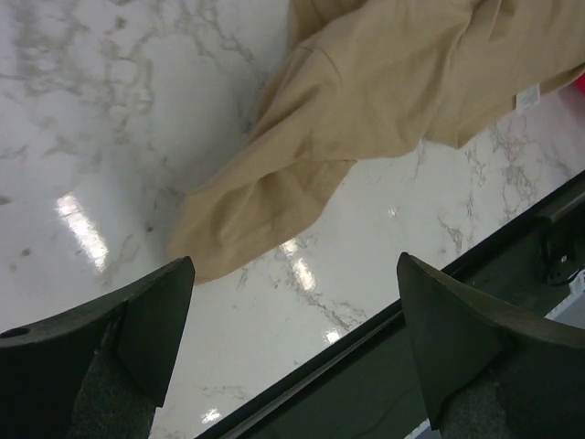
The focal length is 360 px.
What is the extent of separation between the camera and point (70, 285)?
0.227 metres

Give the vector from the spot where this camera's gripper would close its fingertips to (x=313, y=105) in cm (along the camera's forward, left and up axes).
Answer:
(6.1, -1.1, 8.7)

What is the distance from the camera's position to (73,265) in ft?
0.741

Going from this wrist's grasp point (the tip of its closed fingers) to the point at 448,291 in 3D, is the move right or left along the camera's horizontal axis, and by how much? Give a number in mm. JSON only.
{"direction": "right", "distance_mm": 46}

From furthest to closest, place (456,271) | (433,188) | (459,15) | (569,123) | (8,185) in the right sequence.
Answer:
1. (569,123)
2. (456,271)
3. (433,188)
4. (459,15)
5. (8,185)

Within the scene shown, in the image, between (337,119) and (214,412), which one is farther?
(214,412)

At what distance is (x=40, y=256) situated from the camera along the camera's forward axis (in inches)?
8.58

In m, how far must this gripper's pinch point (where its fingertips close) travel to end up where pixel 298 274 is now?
0.144

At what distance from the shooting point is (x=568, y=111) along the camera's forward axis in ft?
1.298

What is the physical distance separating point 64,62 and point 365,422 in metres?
0.373

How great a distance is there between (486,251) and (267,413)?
0.896 feet

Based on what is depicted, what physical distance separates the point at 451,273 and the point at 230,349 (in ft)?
0.751

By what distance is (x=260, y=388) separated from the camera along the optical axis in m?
0.293

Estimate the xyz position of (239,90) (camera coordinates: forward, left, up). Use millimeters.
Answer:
(251, 41, 92)

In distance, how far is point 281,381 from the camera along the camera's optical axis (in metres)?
0.301

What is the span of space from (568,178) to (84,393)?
0.504 m

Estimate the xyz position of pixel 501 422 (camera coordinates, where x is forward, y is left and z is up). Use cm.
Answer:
(7.5, -4.3, -4.3)

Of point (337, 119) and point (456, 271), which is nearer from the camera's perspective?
point (337, 119)

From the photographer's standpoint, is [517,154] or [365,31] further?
[517,154]

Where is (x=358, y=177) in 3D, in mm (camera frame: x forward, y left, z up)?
(300, -51, 36)

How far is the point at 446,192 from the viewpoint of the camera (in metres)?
0.342

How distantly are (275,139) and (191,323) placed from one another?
15.0cm

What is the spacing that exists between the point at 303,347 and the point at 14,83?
27.0 centimetres

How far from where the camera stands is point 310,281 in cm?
29.6

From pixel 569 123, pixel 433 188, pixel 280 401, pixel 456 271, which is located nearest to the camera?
pixel 280 401

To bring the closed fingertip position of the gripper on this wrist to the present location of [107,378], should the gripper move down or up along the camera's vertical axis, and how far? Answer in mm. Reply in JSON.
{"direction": "down", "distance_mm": 18}

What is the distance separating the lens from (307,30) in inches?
10.30
